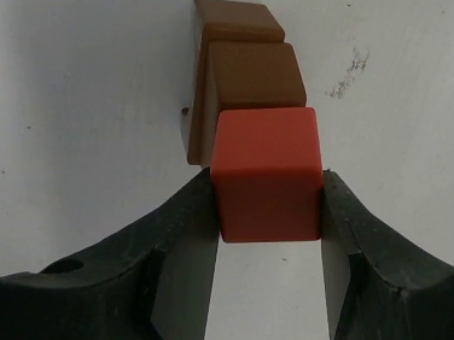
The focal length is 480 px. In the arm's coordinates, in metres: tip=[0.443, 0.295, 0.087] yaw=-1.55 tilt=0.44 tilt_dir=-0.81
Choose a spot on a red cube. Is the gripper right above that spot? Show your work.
Red cube: pixel (266, 169)
Spot straight below the gripper: (269, 179)
Offset right in the picture ~ -0.005 m
Offset up in the picture ~ 0.018 m
Picture right, in the arm's axes = (cos(yaw), sin(yaw)) = (cos(-1.55), sin(-1.55)) = (0.021, -1.000)
Picture up, in the arm's axes = (-sin(yaw), cos(yaw)) = (1.000, 0.021)
Move = offset right * picture right + offset up * picture up = -0.005 * (0.021, -1.000) + 0.018 * (1.000, 0.021) = (0.018, 0.005) m
Target = tip + move = (0.443, 0.295) + (0.018, 0.005) = (0.461, 0.300) m
Distance to move = sqrt(0.018**2 + 0.005**2) = 0.019 m
Lined up (within 0.02 m)? 0.019 < 0.02, so yes
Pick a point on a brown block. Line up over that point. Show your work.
Brown block: pixel (251, 76)
Spot straight below the gripper: (269, 179)
Offset right in the picture ~ 0.001 m
Offset up in the picture ~ 0.024 m
Picture right, in the arm's axes = (cos(yaw), sin(yaw)) = (cos(-1.55), sin(-1.55)) = (0.021, -1.000)
Picture up, in the arm's axes = (-sin(yaw), cos(yaw)) = (1.000, 0.021)
Move = offset right * picture right + offset up * picture up = 0.001 * (0.021, -1.000) + 0.024 * (1.000, 0.021) = (0.024, 0.000) m
Target = tip + move = (0.443, 0.295) + (0.024, 0.000) = (0.467, 0.295) m
Distance to move = sqrt(0.024**2 + 0.000**2) = 0.024 m
Lined up already (within 0.02 m)? 0.024 >= 0.02, so no
